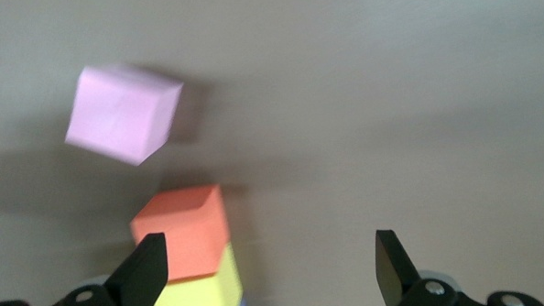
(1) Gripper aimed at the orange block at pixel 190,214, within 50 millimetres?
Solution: nope
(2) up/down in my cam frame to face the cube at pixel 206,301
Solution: down
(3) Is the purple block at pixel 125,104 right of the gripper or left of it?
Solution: left
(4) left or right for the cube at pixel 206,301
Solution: left
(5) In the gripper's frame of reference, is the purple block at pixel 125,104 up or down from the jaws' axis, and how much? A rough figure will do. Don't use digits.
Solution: up: forty-nine millimetres
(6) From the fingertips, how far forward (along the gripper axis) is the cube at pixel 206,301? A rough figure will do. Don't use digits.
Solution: one hundred twenty-nine millimetres
